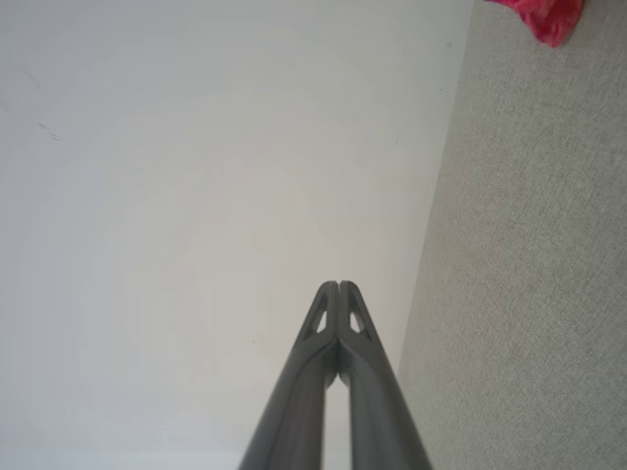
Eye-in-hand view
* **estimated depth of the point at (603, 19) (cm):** 13
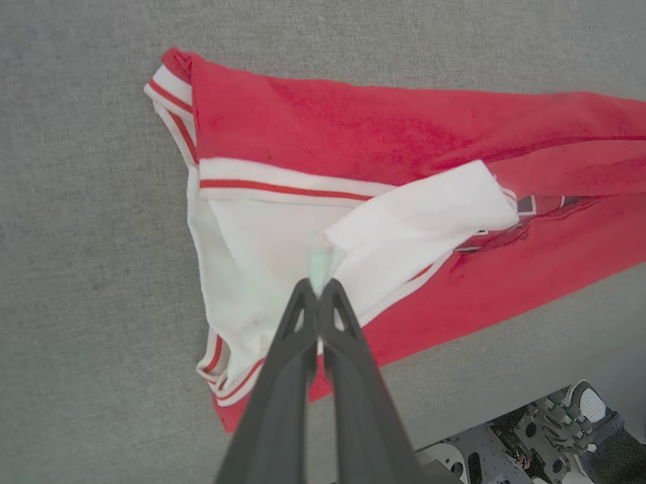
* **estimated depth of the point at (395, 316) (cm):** 22
